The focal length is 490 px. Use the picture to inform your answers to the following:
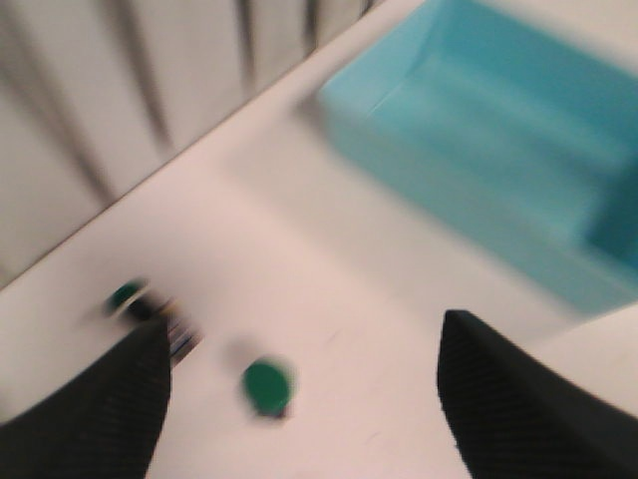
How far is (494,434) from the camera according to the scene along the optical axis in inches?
3.33

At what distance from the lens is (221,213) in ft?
1.623

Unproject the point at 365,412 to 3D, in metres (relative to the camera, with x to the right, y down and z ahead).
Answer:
(0.038, 0.161, 0.406)

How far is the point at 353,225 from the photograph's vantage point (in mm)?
492

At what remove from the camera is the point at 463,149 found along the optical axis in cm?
53.9

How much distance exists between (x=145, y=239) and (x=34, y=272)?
102mm

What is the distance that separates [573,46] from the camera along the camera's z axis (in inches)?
19.90

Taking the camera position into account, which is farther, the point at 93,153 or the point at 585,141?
the point at 585,141

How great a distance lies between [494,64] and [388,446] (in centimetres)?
43.0

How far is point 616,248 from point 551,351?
0.425ft

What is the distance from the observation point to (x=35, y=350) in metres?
0.425

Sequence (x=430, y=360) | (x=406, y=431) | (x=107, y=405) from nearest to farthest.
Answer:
1. (x=107, y=405)
2. (x=406, y=431)
3. (x=430, y=360)

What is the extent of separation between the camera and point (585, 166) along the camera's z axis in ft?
1.754

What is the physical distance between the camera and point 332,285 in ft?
1.509

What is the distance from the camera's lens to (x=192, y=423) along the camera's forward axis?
1.306 feet

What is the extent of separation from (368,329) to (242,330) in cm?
11.3

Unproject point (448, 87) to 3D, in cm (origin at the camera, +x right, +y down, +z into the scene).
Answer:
(15.3, -15.5, 58.4)

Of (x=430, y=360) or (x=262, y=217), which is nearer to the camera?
(x=430, y=360)

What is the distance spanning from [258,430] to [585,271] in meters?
0.286

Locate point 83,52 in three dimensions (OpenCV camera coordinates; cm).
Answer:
(-16.2, -11.3, 33.8)

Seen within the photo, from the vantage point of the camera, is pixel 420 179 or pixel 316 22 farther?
pixel 316 22

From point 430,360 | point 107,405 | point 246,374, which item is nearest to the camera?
point 107,405

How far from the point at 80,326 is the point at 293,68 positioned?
1.202 feet
